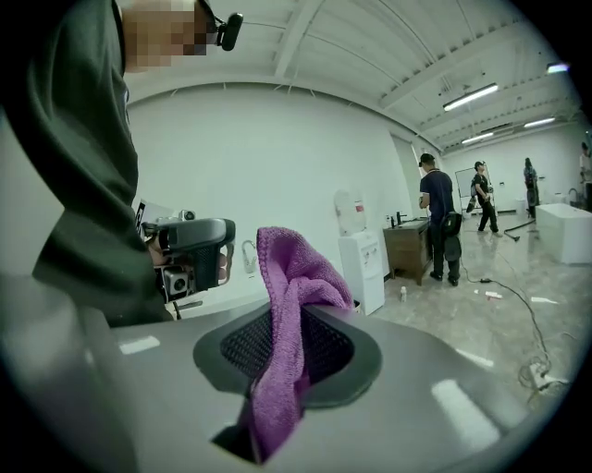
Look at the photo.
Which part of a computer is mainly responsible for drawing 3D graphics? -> The graphics card (GPU)
Depth reading at point (285,129), in centimeters? No need to be exact. Tell me briefly. -> 127 cm or so.
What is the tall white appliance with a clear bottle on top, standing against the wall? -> It is a water dispenser.
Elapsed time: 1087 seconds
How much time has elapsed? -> 1087 seconds
How far is the cloth at (291,315) from point (211,271), in centimeters? No need to be exact. Answer in a sentence. -> My estimate is 12 cm.
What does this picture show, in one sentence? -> It shows a gripper's view of a purple cloth in a bright white room where several people are standing.
Depth of the cloth at (291,315) from the viewer, in centimeters? No need to be exact. Tell me briefly. -> 9 cm, roughly.
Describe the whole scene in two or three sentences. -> A wide fisheye view shows a purple cloth held in a dark gripper over a grey surface, with a person in dark clothing close by on the left. Behind them is a bright room with white walls, a shiny floor and a white water dispenser beside a wooden cabinet. Several other people stand farther back on the right, and a cable runs across the floor.
